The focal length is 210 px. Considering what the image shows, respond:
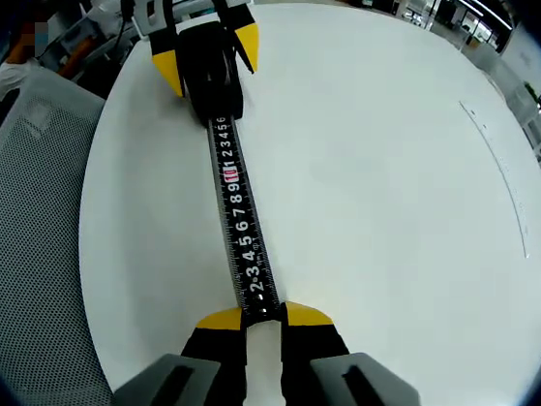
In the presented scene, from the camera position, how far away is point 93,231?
143mm

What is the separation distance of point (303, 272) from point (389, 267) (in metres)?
0.067

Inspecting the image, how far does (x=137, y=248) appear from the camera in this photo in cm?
13.8

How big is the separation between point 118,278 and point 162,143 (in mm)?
130

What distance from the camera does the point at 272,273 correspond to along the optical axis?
131mm

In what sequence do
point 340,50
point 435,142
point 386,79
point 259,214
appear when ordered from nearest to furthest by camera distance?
point 259,214 < point 435,142 < point 386,79 < point 340,50

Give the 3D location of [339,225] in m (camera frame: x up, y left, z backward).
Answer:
(-0.016, -0.050, -0.142)

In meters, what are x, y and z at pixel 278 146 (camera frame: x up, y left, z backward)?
(0.047, -0.007, -0.166)

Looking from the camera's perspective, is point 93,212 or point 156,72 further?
point 156,72

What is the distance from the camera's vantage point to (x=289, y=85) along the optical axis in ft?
0.639

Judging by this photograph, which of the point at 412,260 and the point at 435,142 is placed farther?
the point at 435,142

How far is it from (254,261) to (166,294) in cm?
7.3

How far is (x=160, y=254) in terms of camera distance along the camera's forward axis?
0.136 m

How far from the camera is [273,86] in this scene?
195mm

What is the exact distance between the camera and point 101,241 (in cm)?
13.9

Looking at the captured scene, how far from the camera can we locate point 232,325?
79 mm

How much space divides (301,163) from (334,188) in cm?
3.3

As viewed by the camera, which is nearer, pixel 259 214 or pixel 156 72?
pixel 259 214

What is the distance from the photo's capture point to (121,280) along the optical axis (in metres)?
0.128

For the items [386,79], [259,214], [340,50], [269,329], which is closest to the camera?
[269,329]

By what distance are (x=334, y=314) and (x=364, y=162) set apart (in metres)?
0.123

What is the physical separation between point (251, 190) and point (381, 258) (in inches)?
4.30

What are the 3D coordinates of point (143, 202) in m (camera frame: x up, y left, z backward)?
(0.002, 0.109, -0.152)
